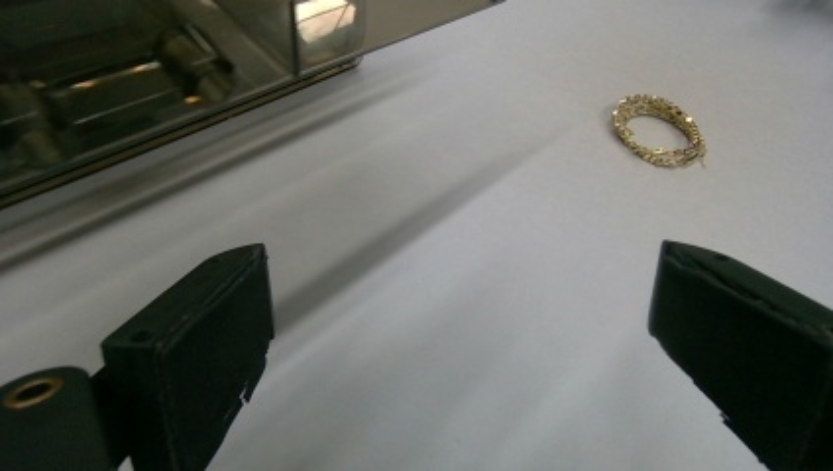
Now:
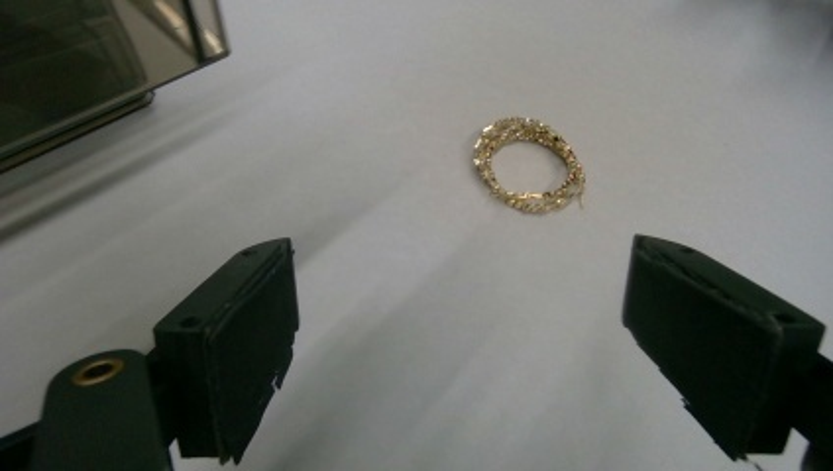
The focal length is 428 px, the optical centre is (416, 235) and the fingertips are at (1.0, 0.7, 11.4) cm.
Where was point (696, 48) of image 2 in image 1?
[785, 56]
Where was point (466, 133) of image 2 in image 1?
[601, 105]
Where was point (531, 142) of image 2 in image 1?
[656, 115]
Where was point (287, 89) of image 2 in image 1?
[459, 63]
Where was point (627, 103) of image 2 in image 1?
[732, 93]
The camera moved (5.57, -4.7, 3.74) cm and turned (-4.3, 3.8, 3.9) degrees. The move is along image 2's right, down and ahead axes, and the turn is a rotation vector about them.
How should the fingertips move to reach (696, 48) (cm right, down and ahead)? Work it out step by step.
In image 1: (785, 56)
Lens distortion: small
With the camera's turn undone = (785, 56) rotated by (4.3, -3.8, -3.9) degrees = (737, 4)
Shift in y = 4 - 48 = -44 px
Pixels from centre = 4 - 235 = -231 px
Depth = (focal length * move down - pixels from centre * move ahead) / shift = (428 * (-4.7) - (-231) * 3.74) / (-44) = (-2011.6 - (-863.94)) / (-44) = -1147.66 / (-44) = 26.1 cm
Right of the camera ≈ 17.3 cm
Down from the camera ≈ -11.6 cm
From the fingertips = (right, down, depth) - fingertips = (17.3, -11.6, 26.1) - (1.0, 0.7, 11.4) = (16.3, -12.3, 14.7) cm
If I closed now, would that point be between the fingertips? no
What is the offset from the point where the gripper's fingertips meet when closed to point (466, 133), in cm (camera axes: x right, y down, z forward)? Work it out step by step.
In image 1: (601, 105)
Lens distortion: small
With the camera's turn undone = (601, 105) rotated by (4.3, -3.8, -3.9) degrees = (562, 61)
Shift in x = 562 - 466 = 96 px
Pixels from centre = 562 - 416 = 146 px
Depth = (focal length * move right - pixels from centre * move ahead) / shift = (428 * 5.57 - 146 * 3.74) / 96 = (2383.96 - 546.04) / 96 = 1837.92 / 96 = 19.1 cm
Right of the camera = (x - centre x) * depth / focal length = (466 - 416) * 19.1 / 428 = 2.2 cm
Down from the camera = (y - centre y) * depth / focal length = (133 - 235) * 19.1 / 428 = -4.6 cm
From the fingertips = (right, down, depth) - fingertips = (2.2, -4.6, 19.1) - (1.0, 0.7, 11.4) = (1.2, -5.3, 7.7) cm
If I closed now, would that point be between the fingertips? no
